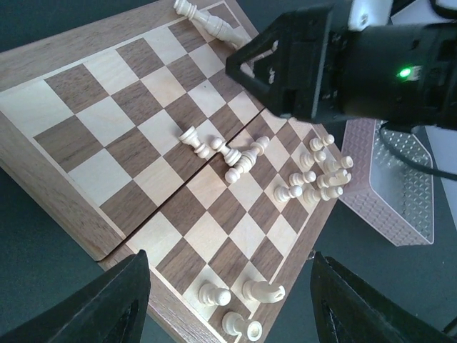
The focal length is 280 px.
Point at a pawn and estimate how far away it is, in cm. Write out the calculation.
Pixel: (235, 325)
Edges: (222, 320), (262, 332)
Apparent size = sqrt((262 - 222)^2 + (332 - 320)^2) = 42 px
Physical size: about 3.3 cm
Depth = focal length * physical size / apparent size = 280 * 3.3 / 42 = 22.0 cm
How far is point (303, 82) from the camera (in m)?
0.164
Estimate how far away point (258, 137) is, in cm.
29.0
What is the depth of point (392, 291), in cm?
40.3
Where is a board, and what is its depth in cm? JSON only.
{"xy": [226, 235], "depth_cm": 23.9}
